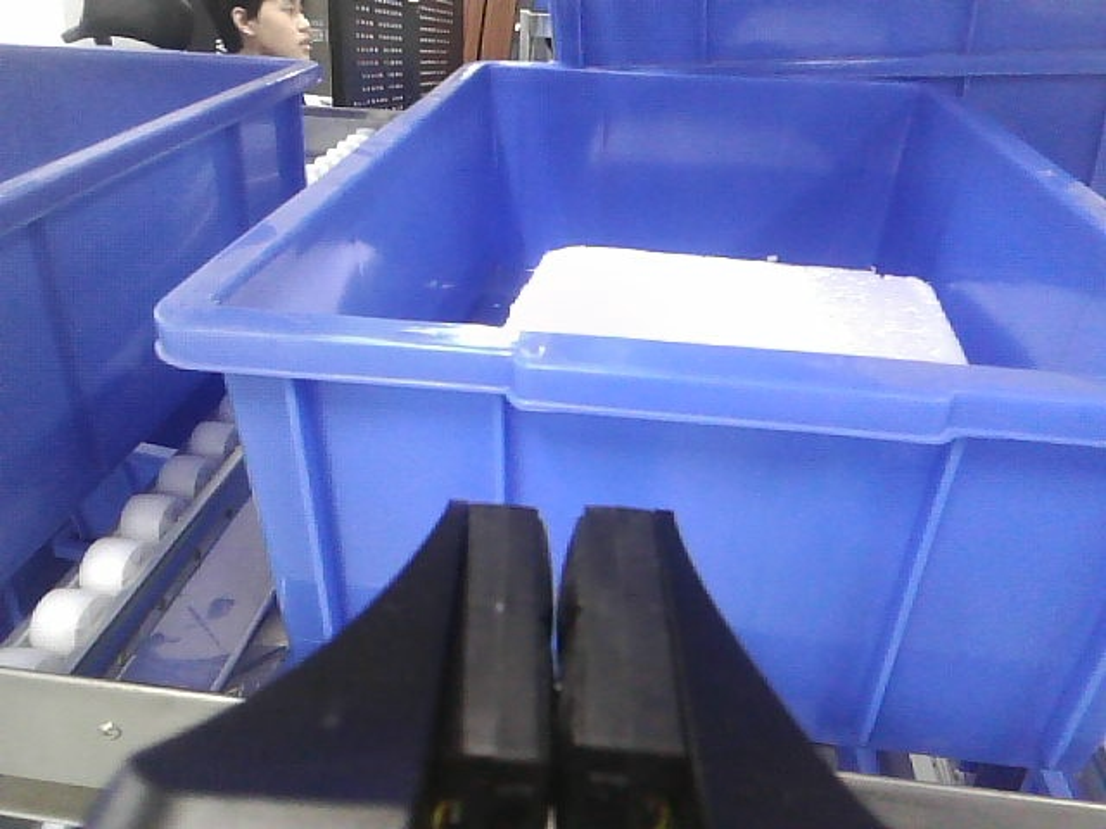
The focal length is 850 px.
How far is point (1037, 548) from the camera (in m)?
0.267
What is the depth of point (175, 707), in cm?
31.6
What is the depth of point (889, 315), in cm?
48.0
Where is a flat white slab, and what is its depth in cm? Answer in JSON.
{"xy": [743, 303], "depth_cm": 49.6}
